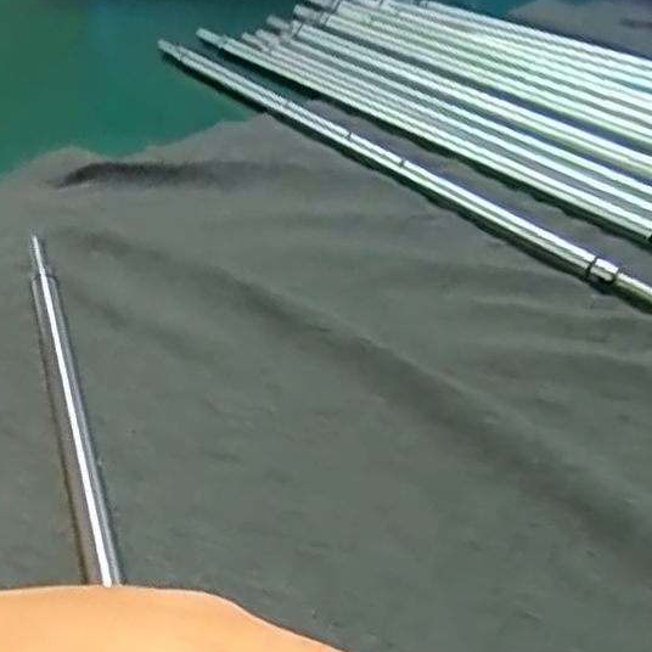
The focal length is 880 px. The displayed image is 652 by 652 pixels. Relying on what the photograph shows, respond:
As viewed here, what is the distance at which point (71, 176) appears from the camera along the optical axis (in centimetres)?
31.5

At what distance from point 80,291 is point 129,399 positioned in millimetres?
54

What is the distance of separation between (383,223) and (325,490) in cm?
11.4

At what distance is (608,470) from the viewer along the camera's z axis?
7.51 inches

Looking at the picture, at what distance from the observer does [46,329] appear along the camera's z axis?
240 mm

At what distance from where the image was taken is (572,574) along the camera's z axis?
173 mm

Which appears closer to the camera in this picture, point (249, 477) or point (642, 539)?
point (642, 539)

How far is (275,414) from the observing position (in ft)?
0.706

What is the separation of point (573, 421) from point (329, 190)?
127mm

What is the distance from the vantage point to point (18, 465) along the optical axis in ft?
0.687

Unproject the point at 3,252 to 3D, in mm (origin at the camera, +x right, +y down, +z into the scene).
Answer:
(-103, -24, 278)

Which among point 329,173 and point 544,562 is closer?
point 544,562

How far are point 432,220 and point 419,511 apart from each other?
119mm

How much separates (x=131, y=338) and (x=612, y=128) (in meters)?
0.171

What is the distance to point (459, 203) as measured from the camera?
11.16 inches

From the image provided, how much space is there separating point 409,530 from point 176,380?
2.96 inches

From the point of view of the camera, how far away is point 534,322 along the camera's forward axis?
236 millimetres

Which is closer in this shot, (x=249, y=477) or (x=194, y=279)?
(x=249, y=477)

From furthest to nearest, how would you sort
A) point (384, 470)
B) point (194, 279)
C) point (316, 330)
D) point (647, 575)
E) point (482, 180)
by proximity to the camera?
1. point (482, 180)
2. point (194, 279)
3. point (316, 330)
4. point (384, 470)
5. point (647, 575)

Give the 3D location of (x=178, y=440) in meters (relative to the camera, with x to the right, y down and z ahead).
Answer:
(-0.036, 0.028, 0.211)

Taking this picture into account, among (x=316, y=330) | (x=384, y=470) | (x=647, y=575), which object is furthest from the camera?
(x=316, y=330)

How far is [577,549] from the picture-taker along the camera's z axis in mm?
176

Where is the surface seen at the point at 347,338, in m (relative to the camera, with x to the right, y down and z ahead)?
(0.005, 0.003, 0.228)
